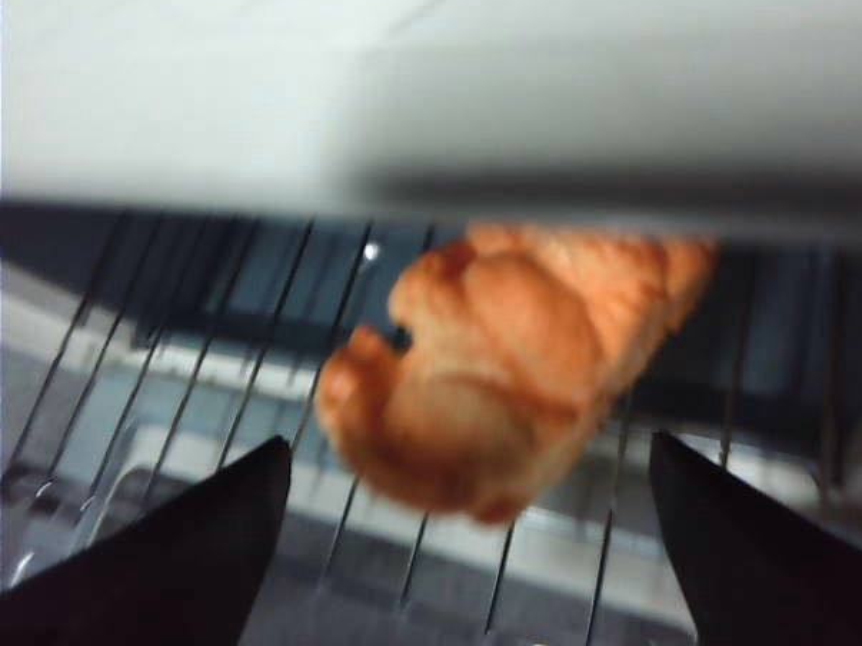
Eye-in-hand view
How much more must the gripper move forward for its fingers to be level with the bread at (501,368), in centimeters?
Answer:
0.6 cm
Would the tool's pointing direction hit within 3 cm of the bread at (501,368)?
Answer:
yep
